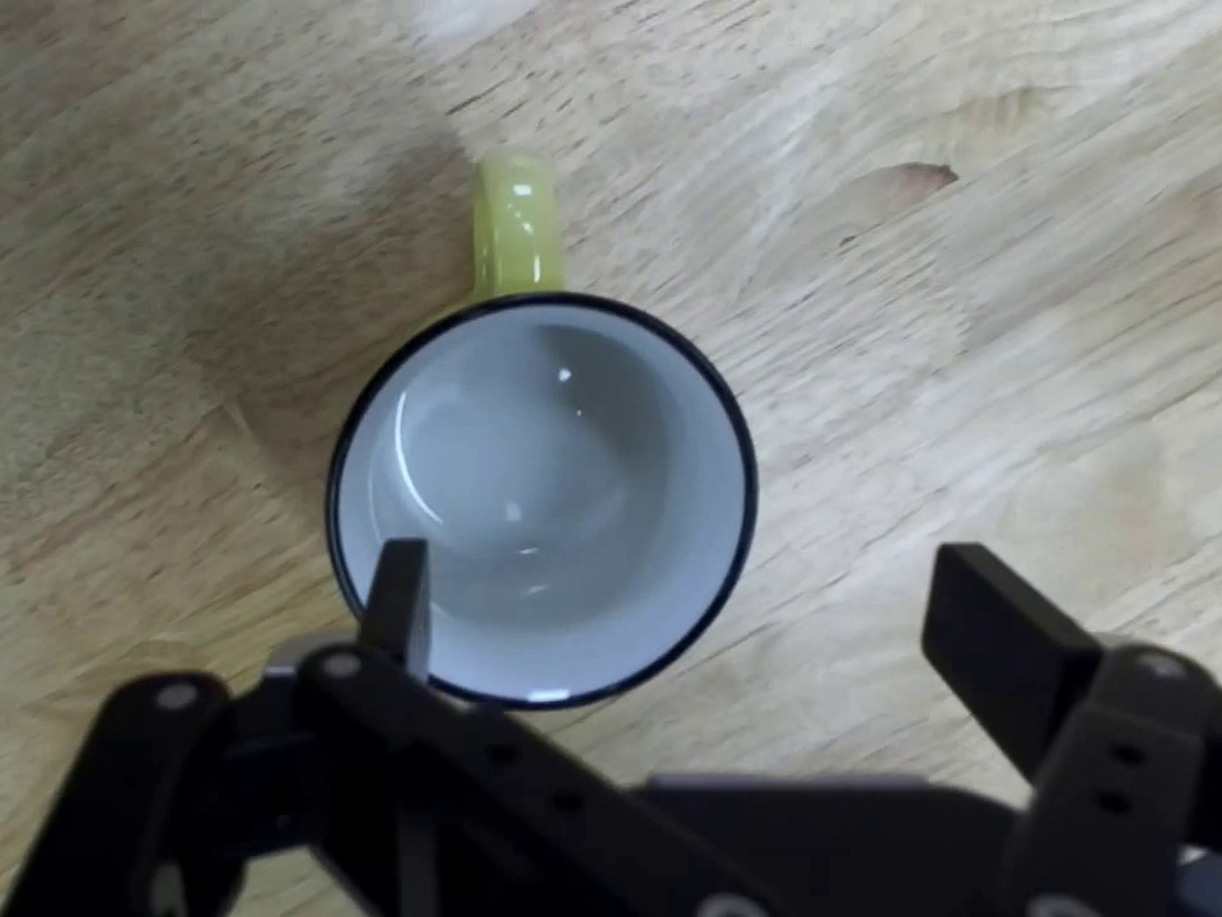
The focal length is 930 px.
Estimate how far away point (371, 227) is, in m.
0.27
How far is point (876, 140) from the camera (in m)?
0.28
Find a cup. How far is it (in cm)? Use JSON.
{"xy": [542, 471], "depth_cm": 28.0}
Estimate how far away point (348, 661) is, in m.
0.12
